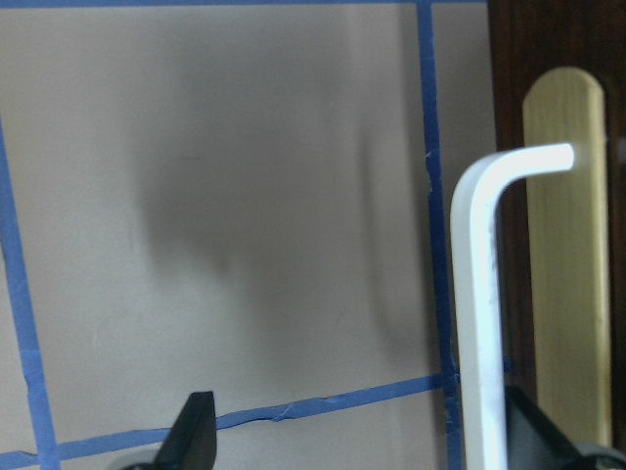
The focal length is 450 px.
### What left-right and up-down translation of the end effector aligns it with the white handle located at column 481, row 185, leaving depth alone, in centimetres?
right by 4.1 centimetres, then up by 7.5 centimetres

